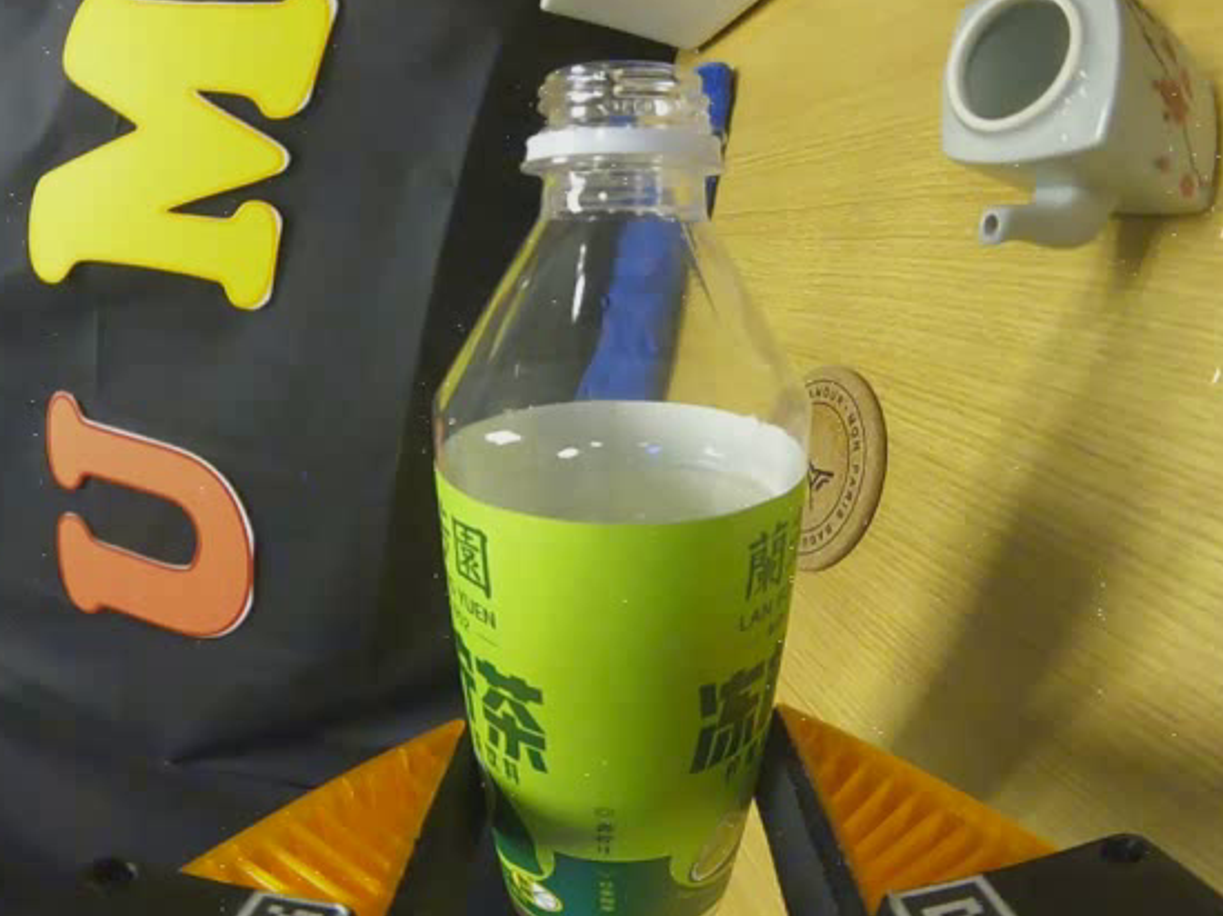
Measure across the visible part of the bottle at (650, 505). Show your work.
True span ≈ 5.1 cm
Edges: (441, 505), (801, 505)
Span in the image = 801 − 441 = 360 px
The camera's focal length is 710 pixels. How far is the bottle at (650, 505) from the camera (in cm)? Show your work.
Distance from the camera = focal length × true span ÷ span in the image = 710 × 5.1 ÷ 360 = 10.1 cm
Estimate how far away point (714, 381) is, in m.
0.095
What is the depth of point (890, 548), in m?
0.251
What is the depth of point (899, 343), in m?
0.265
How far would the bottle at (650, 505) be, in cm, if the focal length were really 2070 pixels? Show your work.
Distance from the camera = focal length × true span ÷ span in the image = 2070 × 5.1 ÷ 360 = 29.3 cm
